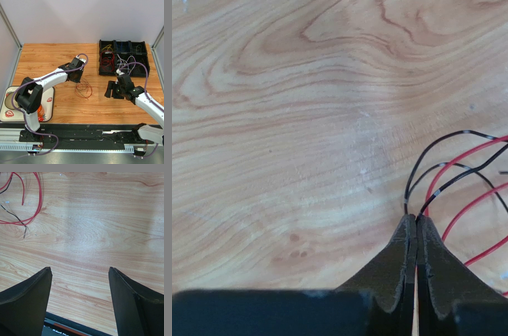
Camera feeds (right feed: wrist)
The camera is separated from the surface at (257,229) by 22.0 centimeters.
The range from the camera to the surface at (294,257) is 22.0 centimeters.
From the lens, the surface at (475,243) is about 19.4 centimeters away.
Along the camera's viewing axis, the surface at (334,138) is 19.6 centimeters out.
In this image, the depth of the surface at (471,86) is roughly 17.3 centimeters.
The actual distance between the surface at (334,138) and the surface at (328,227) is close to 5.2 centimeters.
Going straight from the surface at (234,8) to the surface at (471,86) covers 12.1 centimeters.
